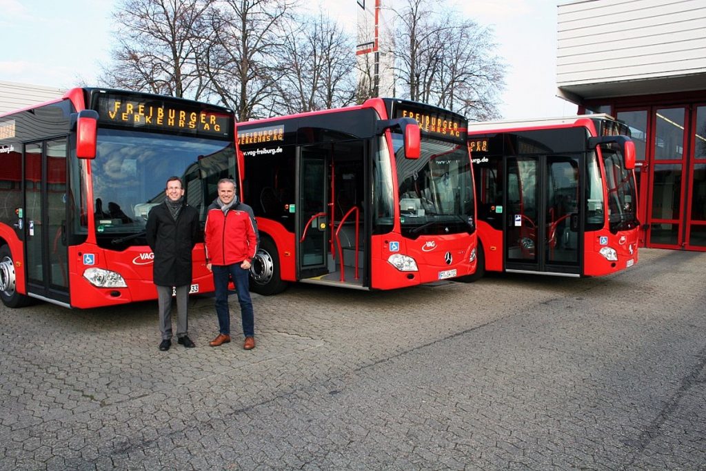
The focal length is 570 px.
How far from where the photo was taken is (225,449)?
3.65 metres

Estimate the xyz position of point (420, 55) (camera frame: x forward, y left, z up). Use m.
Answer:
(27.78, -3.33, 8.83)

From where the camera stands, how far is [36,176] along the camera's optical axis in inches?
278

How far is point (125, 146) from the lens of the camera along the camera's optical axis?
6.54m

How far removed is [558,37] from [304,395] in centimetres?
1583

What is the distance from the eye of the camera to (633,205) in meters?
10.1

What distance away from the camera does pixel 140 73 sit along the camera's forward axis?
65.5 feet

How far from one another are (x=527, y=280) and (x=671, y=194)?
9.17 m

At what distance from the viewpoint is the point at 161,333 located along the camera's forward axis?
5.88m

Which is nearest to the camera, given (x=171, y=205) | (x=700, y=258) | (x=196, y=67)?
(x=171, y=205)

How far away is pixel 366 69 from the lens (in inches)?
851

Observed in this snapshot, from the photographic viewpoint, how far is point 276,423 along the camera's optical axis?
13.4ft

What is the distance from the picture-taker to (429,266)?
318 inches

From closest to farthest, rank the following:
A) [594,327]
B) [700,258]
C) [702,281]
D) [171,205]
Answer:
[171,205] < [594,327] < [702,281] < [700,258]

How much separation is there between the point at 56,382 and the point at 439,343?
3772mm

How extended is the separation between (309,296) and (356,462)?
18.9ft

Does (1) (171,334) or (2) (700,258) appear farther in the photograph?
(2) (700,258)

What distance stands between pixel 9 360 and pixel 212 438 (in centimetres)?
297

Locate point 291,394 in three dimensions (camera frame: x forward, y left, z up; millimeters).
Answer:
(4656, 502, -1304)

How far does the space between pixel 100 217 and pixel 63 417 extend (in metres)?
2.72

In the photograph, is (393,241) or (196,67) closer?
(393,241)

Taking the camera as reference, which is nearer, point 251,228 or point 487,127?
point 251,228

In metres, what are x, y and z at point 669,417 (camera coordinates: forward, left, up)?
(4.24, -2.37, -1.36)
